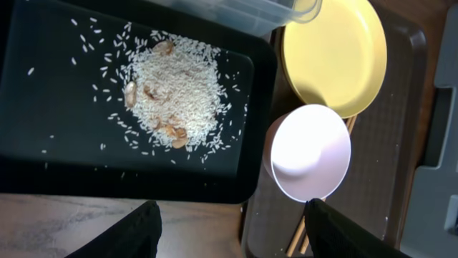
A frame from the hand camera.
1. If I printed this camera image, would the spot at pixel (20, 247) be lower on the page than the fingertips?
yes
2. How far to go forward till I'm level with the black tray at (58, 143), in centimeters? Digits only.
12.6
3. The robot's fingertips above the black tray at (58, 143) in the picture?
no
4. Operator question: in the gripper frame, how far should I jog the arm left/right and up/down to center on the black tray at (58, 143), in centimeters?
left: 16.9, down: 4.0
